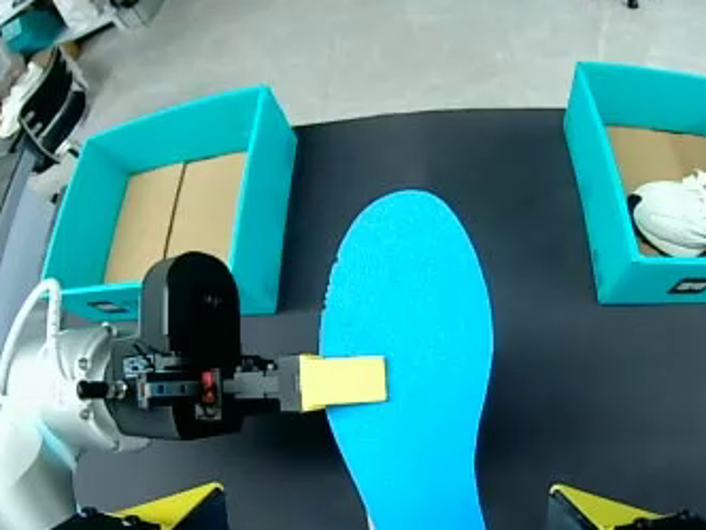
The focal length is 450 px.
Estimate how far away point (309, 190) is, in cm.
64.4
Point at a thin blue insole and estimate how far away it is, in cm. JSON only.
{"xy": [409, 305], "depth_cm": 21.6}
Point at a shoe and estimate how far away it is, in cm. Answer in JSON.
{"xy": [692, 216], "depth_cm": 46.3}
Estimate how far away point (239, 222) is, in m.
0.485
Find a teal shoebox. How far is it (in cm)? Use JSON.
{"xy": [611, 94], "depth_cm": 52.1}
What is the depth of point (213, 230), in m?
0.652
